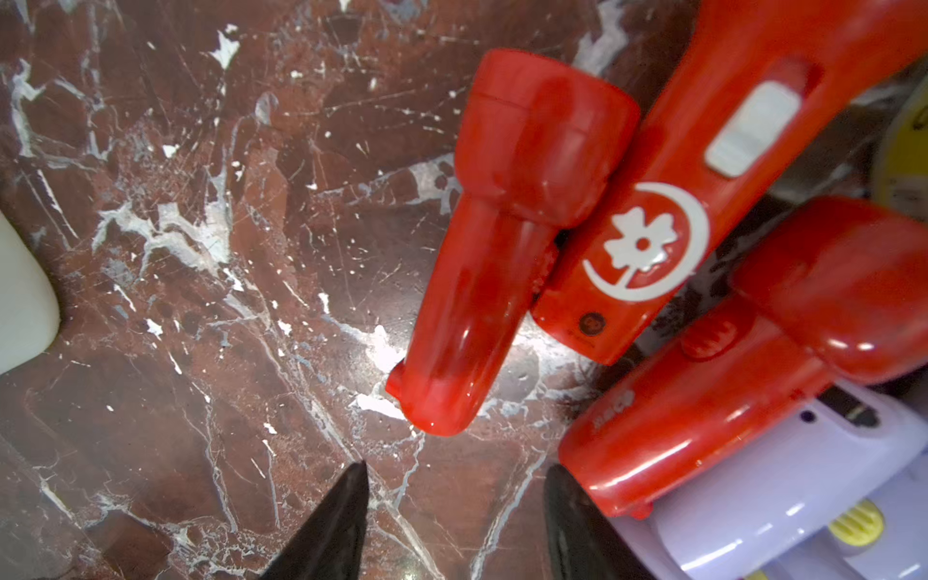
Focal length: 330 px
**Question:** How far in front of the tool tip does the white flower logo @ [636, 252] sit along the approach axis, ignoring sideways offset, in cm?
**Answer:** 3

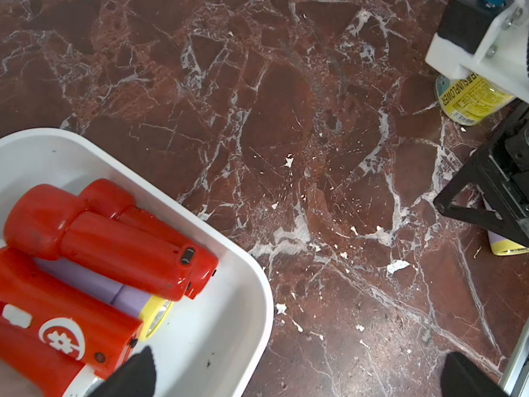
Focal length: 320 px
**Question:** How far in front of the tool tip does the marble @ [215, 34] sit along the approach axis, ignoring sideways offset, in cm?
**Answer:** 36

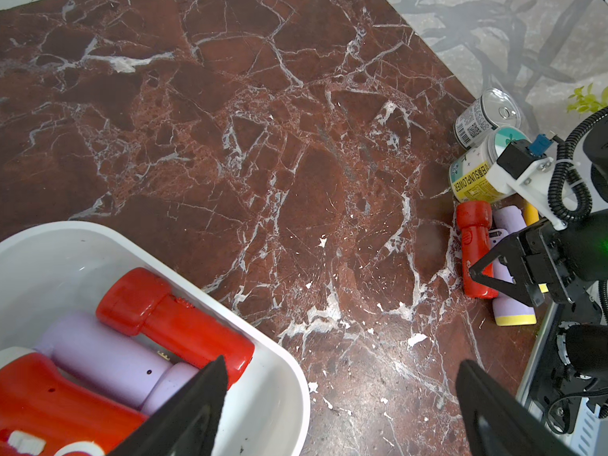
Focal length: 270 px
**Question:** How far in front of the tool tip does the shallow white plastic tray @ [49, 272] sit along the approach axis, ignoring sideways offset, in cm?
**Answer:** 11

